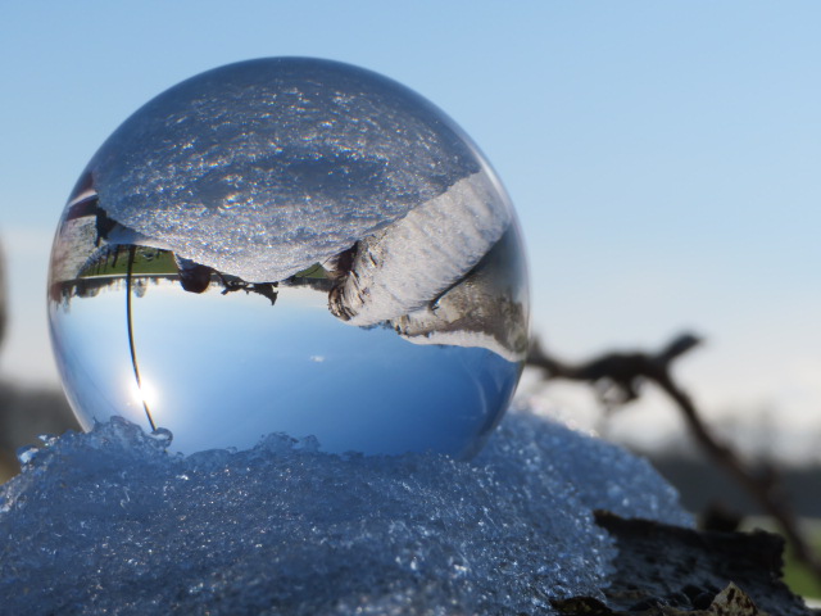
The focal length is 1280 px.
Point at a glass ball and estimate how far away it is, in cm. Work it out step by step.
Pixel: (291, 270)
Edge pixels: (53, 247), (526, 289)
Span in the image = √((526 − 53)² + (289 − 247)²) = 475 px
True span ≈ 7.9 cm
Distance = focal length × true span ÷ span in the image = 1280 × 7.9 ÷ 475 = 21.3 cm
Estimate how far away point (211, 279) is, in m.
0.21
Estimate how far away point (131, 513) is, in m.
0.20
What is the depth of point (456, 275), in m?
0.22
